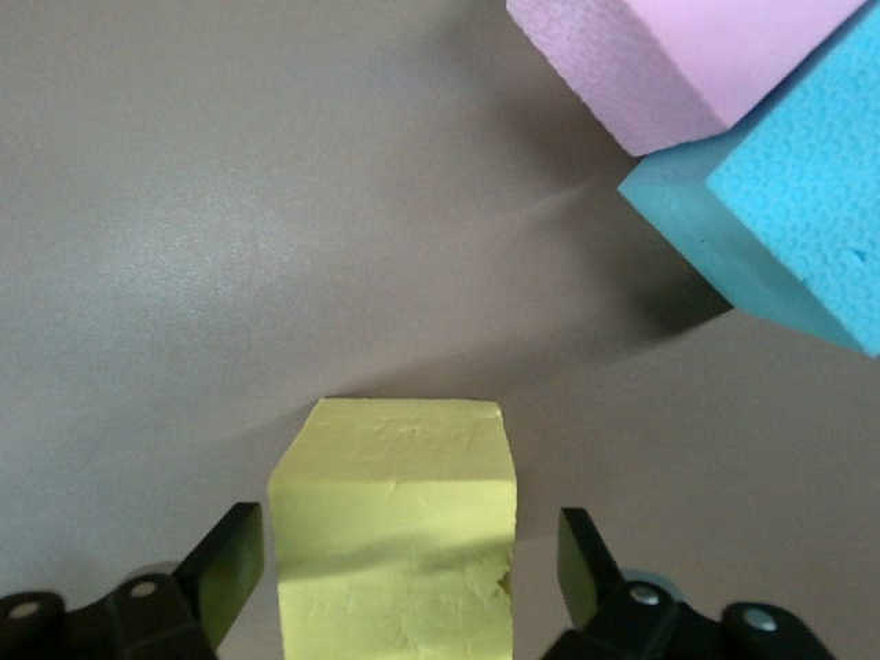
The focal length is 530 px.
Assuming the lens faces south, is the yellow block at (392, 491) east or west of the light blue block at (767, 205)?
east

Suppose someone at the camera is told the yellow block at (392, 491) is rightward of the light blue block at (767, 205). Were they told the truth?
no

If the camera image were accidentally flipped horizontally once, which side of the gripper would the purple block at (667, 72) be on, left or right?
left

Would someone who claims the purple block at (667, 72) lies left of the image centre be mistaken?
yes

